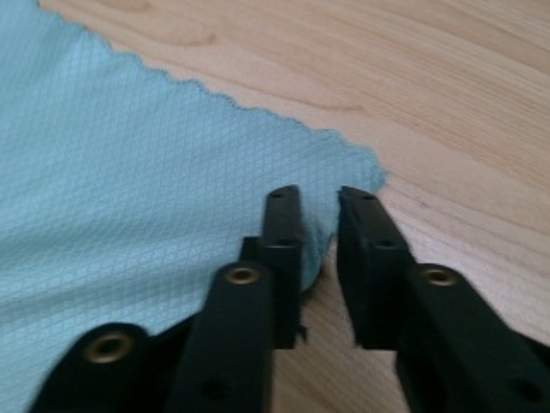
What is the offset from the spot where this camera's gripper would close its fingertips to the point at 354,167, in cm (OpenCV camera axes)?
(1.2, -2.0, 0.2)

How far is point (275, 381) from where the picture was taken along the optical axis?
10.6 centimetres

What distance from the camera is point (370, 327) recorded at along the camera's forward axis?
76 millimetres

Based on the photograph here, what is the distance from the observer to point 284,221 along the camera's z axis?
8.3 centimetres

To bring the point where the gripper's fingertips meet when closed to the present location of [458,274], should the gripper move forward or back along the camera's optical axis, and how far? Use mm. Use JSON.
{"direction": "back", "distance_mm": 43}

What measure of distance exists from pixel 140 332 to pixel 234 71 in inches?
4.36

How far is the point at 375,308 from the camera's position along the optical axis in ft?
0.24

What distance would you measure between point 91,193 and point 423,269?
9.3 centimetres

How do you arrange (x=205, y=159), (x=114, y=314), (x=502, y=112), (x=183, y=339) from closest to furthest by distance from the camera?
(x=183, y=339)
(x=114, y=314)
(x=205, y=159)
(x=502, y=112)

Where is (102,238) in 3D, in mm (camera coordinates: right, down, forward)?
(-47, 9, 103)

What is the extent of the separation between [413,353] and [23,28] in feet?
0.56

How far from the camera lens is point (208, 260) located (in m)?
0.10

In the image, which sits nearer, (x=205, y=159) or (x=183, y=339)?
(x=183, y=339)

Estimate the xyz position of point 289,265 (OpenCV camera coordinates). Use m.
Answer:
(0.003, 0.012, 0.076)

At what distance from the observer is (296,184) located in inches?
4.36

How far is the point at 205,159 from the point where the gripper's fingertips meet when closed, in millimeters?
42

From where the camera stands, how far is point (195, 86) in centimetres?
13.4

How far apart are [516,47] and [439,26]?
0.109 feet

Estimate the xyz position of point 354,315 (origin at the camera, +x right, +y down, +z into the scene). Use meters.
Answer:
(0.018, 0.024, 0.081)

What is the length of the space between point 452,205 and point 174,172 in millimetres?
93

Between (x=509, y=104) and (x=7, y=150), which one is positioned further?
(x=509, y=104)

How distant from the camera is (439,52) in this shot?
0.15m

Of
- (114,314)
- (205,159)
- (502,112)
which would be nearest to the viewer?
(114,314)

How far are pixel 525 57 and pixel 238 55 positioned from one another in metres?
0.12

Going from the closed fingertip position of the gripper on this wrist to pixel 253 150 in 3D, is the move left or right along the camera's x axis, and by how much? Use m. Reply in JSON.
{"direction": "left", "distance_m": 0.019}

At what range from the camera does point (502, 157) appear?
13.3 cm

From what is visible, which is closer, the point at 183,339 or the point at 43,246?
the point at 183,339
